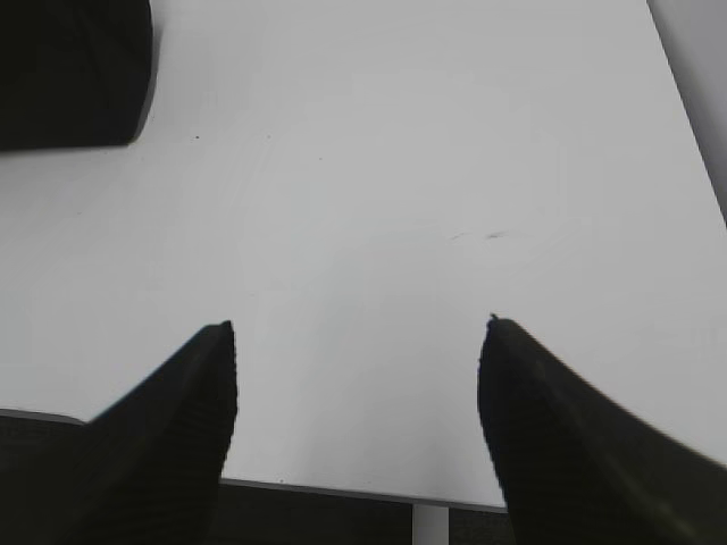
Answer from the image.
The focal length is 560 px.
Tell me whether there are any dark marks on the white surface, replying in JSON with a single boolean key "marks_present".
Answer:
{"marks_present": true}
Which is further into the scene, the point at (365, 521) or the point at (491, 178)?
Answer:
point at (365, 521)
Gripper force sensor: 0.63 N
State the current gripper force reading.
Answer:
0.63 N
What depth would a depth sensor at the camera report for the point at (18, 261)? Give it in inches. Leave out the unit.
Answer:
15.1
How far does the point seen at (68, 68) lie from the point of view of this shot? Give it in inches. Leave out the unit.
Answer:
15.2
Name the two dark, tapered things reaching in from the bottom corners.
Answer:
gripper fingers
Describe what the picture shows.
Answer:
A mostly bare white tabletop is seen from above, with two dark gripper fingers at the bottom and a black object in the top-left corner.
